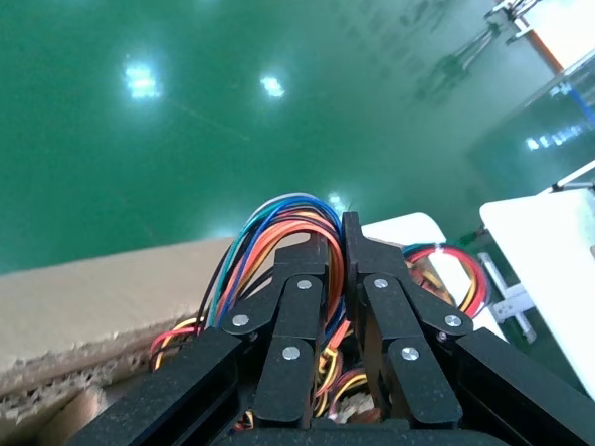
Tell me if the carton wall at <15, 321> is nearer to the camera than 2 ft. Answer: yep
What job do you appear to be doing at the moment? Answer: I seem to be picking up a bundle of wires from a cardboard box or putting it in.
Find the distance between point <472, 226> and the camera. Report lengths in feet. Roughly is fine. Answer: 9 ft
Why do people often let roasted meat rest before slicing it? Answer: Resting helps the meat hold on to its juices, so it stays moister when it's cut.
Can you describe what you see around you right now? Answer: My black gripper is reaching over an open cardboard box that holds bundles of colorful wires, with some of the wires at my jaws. Beyond the box is a shiny green floor reflecting bright lights. White surfaces and some metal supports are visible on the right.
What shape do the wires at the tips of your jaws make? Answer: A curved loop, like an arch
How far do you reckon point <472, 226> is from the carton wall at <15, 321>? Report lengths in feet. Roughly is fine. Answer: 9 ft
